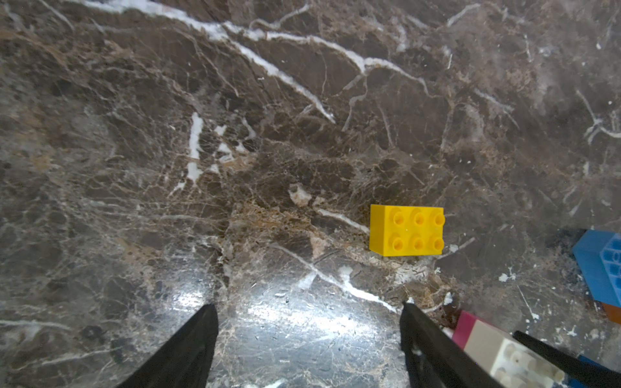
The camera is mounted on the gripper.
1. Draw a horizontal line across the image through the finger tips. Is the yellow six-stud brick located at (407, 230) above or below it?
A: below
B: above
B
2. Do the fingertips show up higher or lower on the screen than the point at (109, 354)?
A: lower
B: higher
B
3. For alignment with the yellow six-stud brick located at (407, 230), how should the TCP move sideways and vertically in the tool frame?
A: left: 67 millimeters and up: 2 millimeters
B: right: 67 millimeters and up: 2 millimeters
B
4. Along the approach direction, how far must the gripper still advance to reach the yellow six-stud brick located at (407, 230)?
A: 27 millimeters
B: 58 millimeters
B
